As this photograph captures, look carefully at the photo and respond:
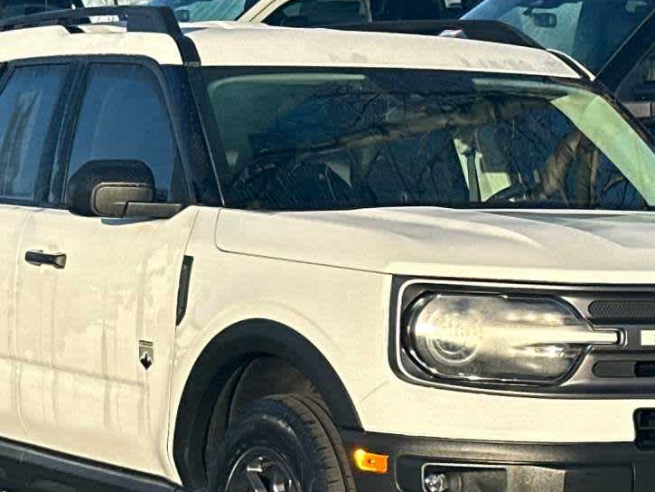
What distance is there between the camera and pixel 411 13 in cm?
1690

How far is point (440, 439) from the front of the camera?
5759mm

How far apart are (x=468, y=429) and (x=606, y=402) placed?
34cm

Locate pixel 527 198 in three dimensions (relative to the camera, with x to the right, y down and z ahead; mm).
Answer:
(601, -143, 7177)

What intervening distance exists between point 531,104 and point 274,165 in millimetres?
1036

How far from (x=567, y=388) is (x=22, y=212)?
251 cm

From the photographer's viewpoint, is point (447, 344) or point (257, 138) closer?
point (447, 344)

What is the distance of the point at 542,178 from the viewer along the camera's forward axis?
7.29 m

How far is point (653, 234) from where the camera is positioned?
6285 mm

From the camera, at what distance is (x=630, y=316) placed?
5818 mm

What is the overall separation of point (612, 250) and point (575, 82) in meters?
1.92

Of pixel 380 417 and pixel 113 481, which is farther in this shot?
pixel 113 481

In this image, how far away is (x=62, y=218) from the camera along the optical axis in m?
7.42

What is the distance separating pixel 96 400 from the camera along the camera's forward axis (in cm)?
714

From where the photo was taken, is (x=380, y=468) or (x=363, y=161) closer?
(x=380, y=468)

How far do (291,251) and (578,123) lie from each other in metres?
1.61

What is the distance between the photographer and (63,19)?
7.90 meters

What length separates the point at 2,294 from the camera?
25.2ft

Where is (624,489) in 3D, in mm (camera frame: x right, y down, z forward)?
(714, 585, 5700)

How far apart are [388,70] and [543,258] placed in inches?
65.8

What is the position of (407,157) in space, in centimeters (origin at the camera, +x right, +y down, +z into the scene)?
(24, -26, 711)
